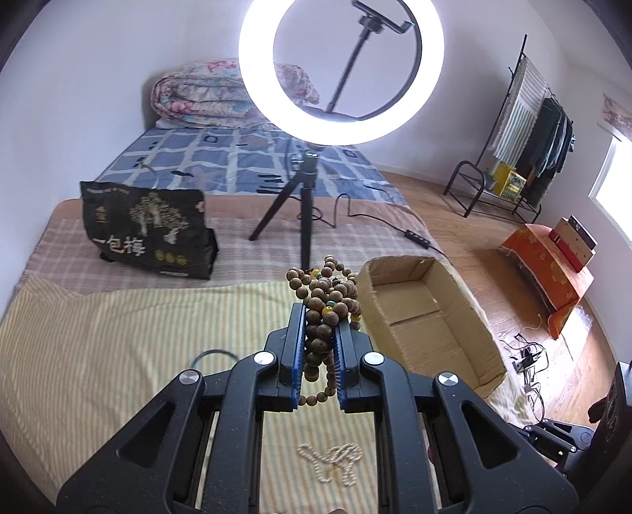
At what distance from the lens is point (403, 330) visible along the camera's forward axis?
1.151 ft

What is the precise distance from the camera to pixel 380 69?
1.261 metres

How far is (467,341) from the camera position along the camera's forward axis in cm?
33.2

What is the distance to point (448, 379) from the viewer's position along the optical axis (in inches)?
2.47

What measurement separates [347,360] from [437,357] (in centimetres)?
33.1

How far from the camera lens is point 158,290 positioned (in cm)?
29.9

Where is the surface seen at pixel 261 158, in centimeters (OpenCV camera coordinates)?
(-18.2, -30.1, 75.5)

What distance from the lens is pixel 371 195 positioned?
718mm

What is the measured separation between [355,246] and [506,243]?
150.5cm

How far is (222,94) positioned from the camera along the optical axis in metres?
0.821

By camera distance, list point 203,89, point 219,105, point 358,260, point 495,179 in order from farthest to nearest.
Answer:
point 495,179 > point 219,105 > point 203,89 > point 358,260

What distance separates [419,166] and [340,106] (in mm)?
872

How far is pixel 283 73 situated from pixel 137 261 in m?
0.916

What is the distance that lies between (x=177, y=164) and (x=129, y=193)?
0.435 meters

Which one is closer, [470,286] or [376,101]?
[470,286]

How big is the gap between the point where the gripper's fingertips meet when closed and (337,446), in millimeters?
209

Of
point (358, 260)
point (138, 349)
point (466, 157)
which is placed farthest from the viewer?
point (466, 157)

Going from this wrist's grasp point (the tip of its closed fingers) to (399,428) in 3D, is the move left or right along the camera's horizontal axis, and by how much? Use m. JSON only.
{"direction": "right", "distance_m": 0.021}

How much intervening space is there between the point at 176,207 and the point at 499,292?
1435 millimetres

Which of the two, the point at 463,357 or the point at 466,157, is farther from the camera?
the point at 466,157

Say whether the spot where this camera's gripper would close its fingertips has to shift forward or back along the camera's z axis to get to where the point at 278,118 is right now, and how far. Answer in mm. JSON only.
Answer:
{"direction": "forward", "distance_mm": 112}

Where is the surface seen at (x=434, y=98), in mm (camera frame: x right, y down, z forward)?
(895, -1149, 1435)

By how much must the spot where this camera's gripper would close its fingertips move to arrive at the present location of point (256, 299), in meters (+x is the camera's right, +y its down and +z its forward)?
(-0.087, 0.037, 0.209)

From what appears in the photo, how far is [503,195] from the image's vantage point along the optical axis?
1671mm

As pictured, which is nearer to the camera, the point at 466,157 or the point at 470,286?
the point at 470,286

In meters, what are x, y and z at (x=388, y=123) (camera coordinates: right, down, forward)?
(0.098, -0.171, 0.291)

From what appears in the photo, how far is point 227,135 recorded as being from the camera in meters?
0.859
